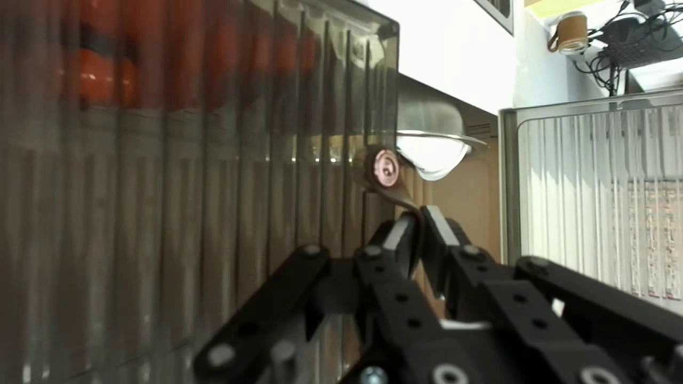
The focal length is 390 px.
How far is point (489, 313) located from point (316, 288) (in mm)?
46

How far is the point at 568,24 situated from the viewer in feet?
4.478

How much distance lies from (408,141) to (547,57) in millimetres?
1474

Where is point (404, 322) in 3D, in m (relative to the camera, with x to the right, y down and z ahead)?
(0.014, 0.030, 0.090)

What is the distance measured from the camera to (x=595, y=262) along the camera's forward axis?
11.55 inches

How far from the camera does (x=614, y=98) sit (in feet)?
0.957

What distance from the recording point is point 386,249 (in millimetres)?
133

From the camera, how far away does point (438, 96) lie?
27.2 centimetres

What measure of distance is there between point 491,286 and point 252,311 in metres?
0.063

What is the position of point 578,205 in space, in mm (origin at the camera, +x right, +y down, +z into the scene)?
(180, 9, 300)

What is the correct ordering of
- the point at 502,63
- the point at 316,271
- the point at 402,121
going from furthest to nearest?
the point at 502,63, the point at 402,121, the point at 316,271

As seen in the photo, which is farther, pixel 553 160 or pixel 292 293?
pixel 553 160

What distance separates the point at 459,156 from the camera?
0.293 metres

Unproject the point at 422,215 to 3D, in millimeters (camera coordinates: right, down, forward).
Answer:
(33, 9, 166)

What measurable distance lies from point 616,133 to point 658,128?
2.5cm

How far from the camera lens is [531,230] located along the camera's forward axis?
313mm

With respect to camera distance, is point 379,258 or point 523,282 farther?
point 379,258

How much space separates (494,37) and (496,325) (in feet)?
0.864

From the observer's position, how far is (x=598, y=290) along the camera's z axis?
108 mm

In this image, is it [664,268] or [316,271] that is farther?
[664,268]

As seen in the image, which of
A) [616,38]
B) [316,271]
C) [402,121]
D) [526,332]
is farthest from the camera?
[616,38]

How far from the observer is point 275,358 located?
86mm
